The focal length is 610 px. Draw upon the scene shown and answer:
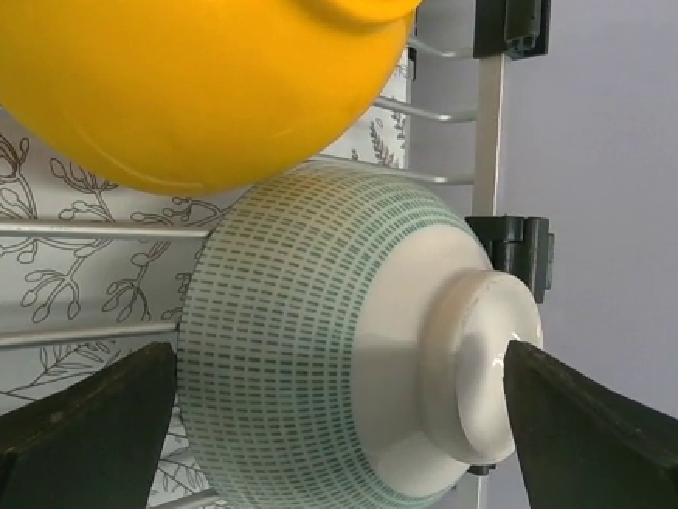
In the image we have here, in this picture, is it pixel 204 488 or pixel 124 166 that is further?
pixel 204 488

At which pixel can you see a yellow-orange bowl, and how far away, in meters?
(172, 22), 0.099 meters

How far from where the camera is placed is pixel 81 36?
0.100 meters

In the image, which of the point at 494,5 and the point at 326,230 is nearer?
the point at 326,230

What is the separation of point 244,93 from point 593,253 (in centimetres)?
21.0

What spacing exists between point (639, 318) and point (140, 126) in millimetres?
226

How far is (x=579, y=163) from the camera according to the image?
27.7cm

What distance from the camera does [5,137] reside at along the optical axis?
16.0 centimetres

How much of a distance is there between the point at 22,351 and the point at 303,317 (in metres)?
0.084

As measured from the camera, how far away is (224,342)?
140 millimetres

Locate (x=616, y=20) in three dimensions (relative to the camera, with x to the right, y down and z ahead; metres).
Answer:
(0.122, -0.102, 0.268)

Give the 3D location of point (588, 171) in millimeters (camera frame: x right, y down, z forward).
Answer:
(113, -37, 274)

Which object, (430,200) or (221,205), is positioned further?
(221,205)

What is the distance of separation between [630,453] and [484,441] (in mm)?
66

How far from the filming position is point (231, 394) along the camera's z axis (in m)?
0.138

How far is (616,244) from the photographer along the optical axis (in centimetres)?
26.6

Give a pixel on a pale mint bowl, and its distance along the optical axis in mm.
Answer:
(312, 394), 134 mm

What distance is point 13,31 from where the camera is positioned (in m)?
0.103

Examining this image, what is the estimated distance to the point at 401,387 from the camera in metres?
0.138
